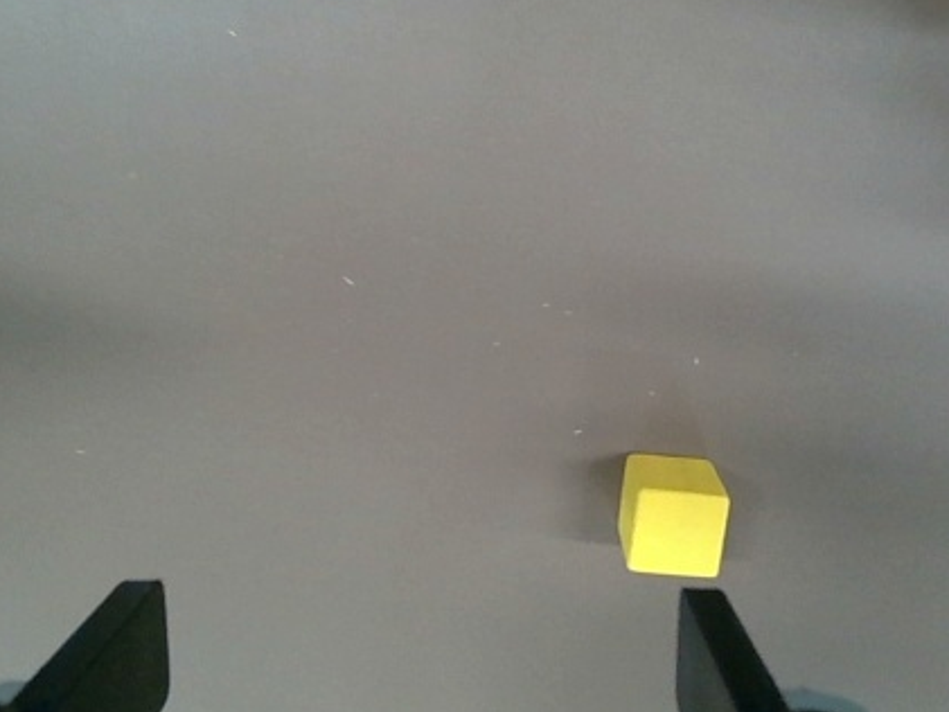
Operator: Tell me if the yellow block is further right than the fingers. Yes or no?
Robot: Yes.
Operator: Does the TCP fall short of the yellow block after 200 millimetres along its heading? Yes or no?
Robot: Yes.
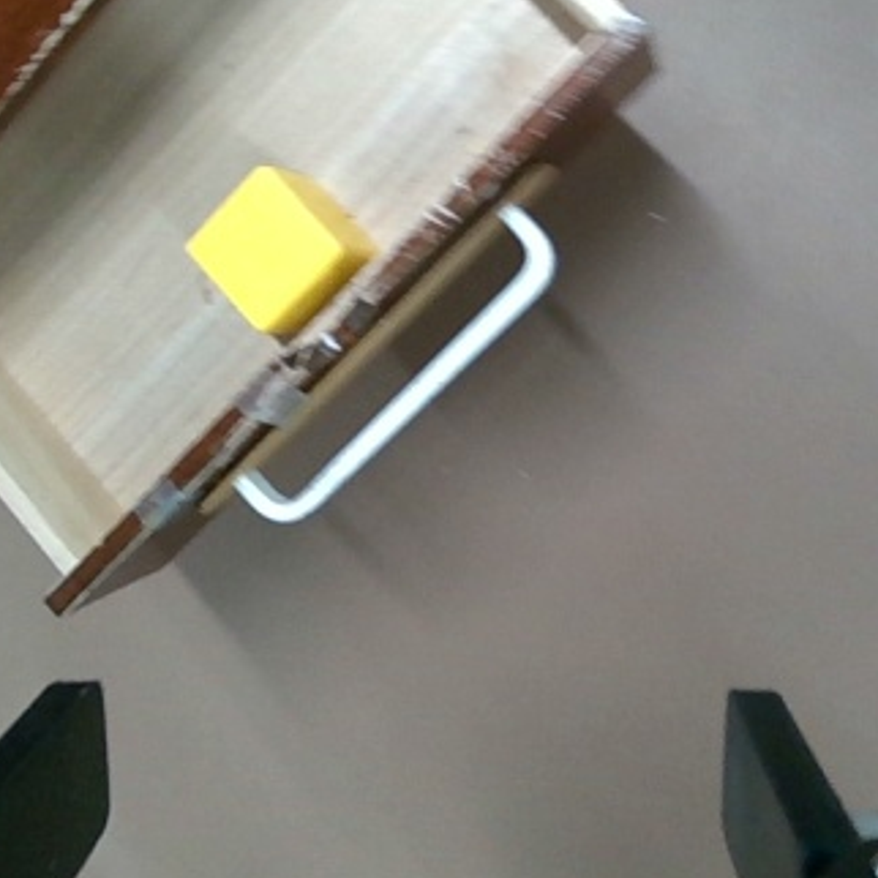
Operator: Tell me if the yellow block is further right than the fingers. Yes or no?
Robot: No.
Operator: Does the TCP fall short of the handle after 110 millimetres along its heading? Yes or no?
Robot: Yes.
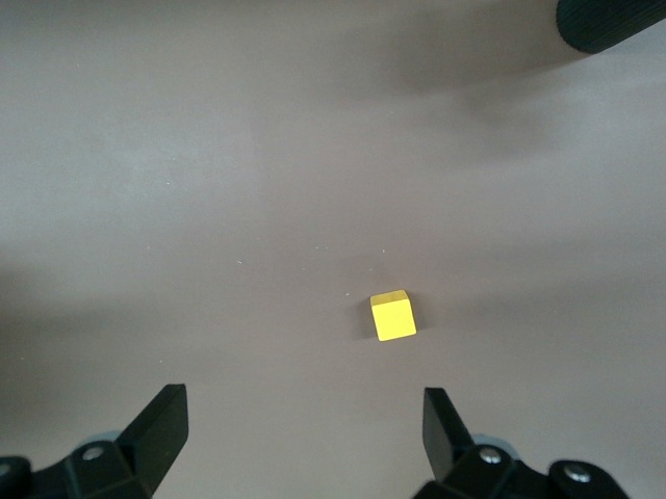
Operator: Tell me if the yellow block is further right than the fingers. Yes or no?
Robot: Yes.
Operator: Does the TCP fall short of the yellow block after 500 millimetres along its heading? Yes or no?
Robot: No.
